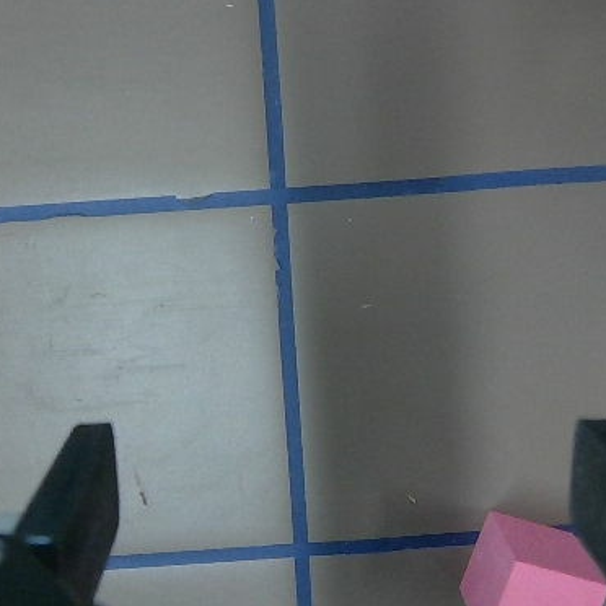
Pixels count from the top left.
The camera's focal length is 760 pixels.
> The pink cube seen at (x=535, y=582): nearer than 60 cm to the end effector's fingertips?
yep
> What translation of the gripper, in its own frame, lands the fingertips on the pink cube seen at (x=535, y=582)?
right by 12.7 cm / down by 21.0 cm / forward by 25.2 cm
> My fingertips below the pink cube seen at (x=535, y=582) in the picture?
nope
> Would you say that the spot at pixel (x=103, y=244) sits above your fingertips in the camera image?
yep
